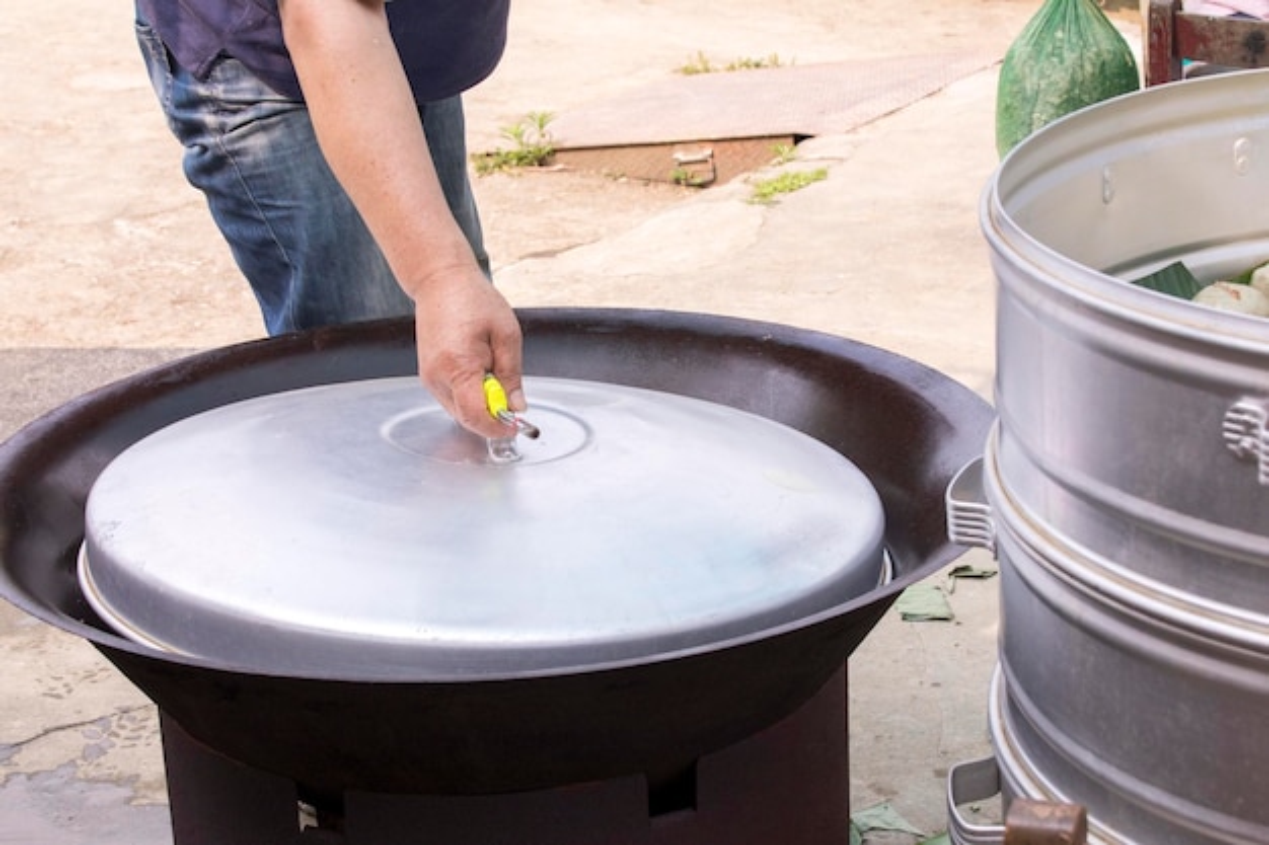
the depth at the steamer handle at (969, 509)?
2.18 m

Please report the distance between the lens and the round aluminum lid at (469, 535).
2.23 m

Tell me how far into the scene the surface at (236, 574) sits, measured from the camera.
2.20 m

How far is the blue jeans at (294, 191) from where the picture was taken?
2.84 m

If I'm looking through this camera, how far away is the surface at (252, 517)?
2.26 m

Has the surface at (390, 229) got more than 1.6 m of space between it and the camera? Write 1 for yes and 0 for no.
1

At what distance from the camera does the surface at (1065, 199) appear?
2.17 m

